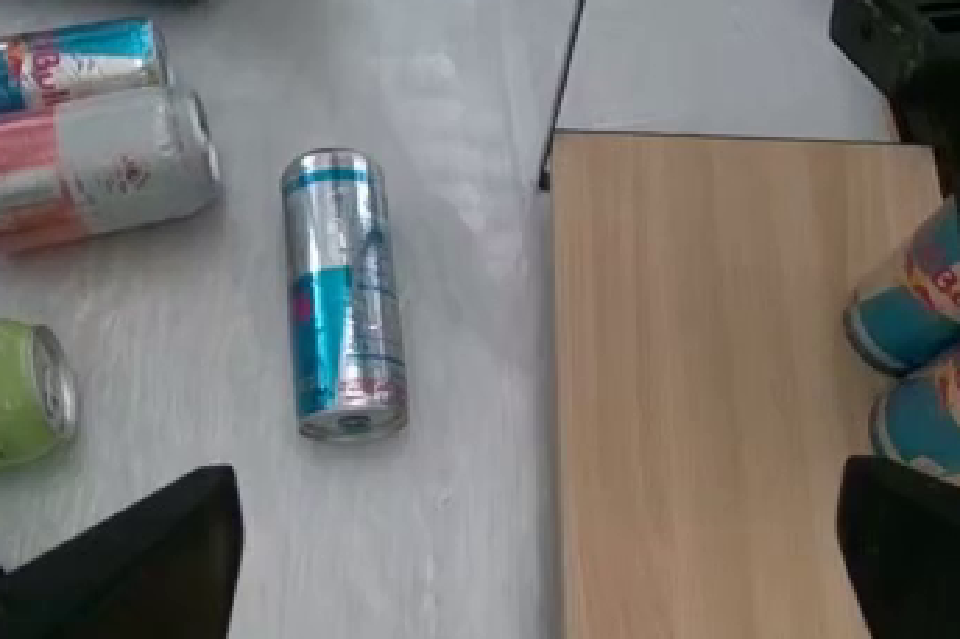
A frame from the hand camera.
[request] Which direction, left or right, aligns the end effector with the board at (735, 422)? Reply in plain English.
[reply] Relative to my fingers, the board at (735, 422) is on my right.
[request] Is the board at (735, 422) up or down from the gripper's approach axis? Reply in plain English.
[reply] In the gripper's own frame, the vertical direction toward the board at (735, 422) is down.
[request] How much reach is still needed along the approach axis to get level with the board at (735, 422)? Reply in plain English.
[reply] Along where the gripper points, the separation between its tips and the board at (735, 422) is 27.5 centimetres.
